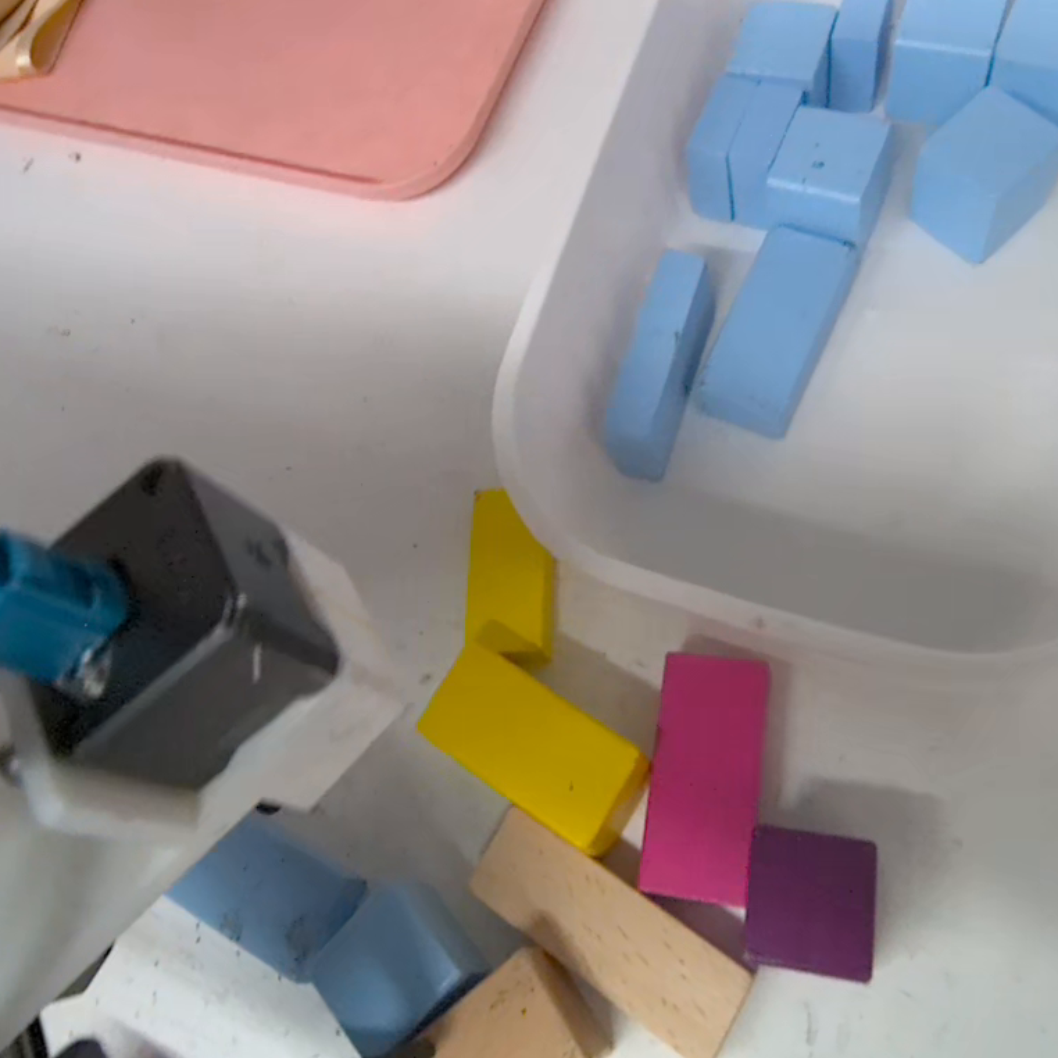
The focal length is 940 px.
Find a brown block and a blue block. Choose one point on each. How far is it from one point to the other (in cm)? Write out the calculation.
Brown block: pixel (628, 949), depth ≈ 23.7 cm
Blue block: pixel (767, 351), depth ≈ 28.7 cm
Difference in the image plane ≈ 15.7 cm
Depth difference = 28.7 - 23.7 = 5.0 cm
Straight-line distance = sqrt(difference in the image plane^2 + depth difference^2) = sqrt(15.7^2 + 5.0^2) = 16.5 cm
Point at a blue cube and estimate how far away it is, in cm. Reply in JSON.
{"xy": [979, 185], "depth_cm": 27.6}
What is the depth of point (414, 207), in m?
0.357
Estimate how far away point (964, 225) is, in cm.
29.1
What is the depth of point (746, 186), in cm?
30.5
